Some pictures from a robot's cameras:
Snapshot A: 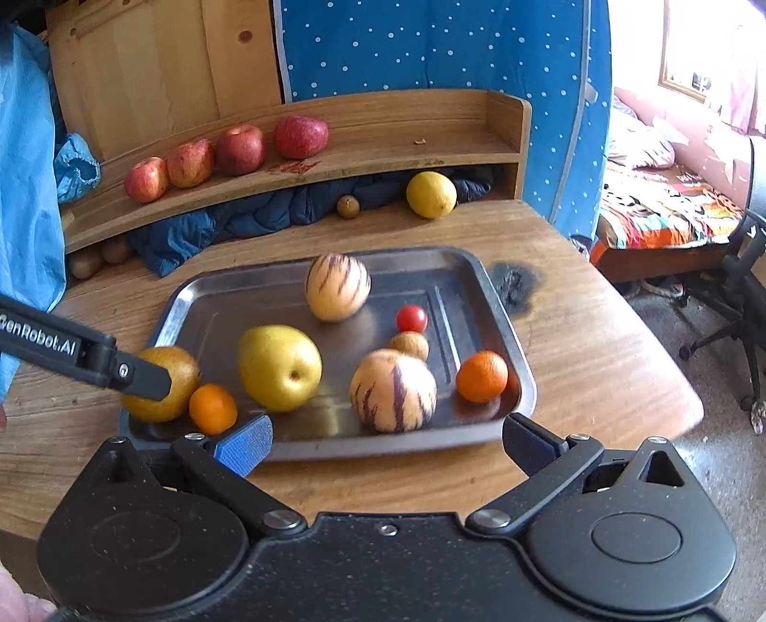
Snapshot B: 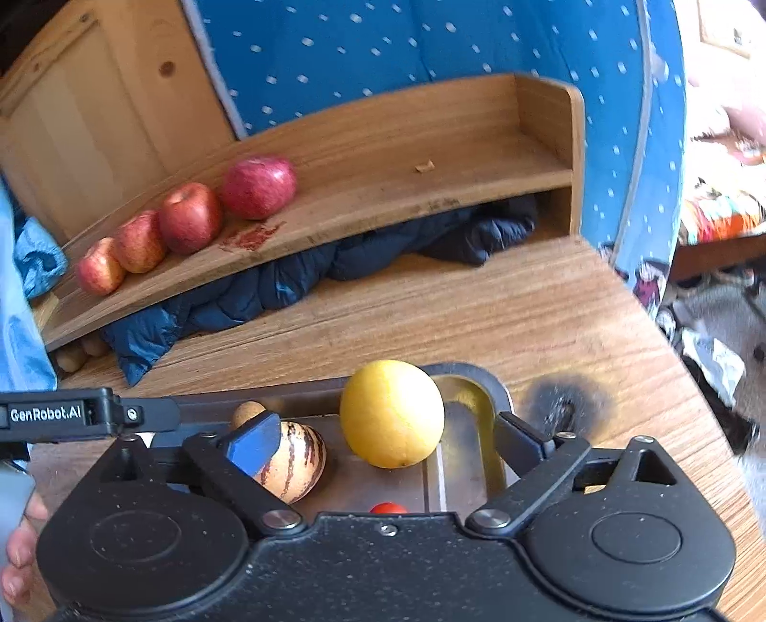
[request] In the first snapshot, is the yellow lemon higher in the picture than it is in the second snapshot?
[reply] Yes.
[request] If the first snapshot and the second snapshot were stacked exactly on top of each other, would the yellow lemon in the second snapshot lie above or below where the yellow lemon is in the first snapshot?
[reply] Below.
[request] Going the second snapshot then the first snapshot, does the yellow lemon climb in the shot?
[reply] Yes.
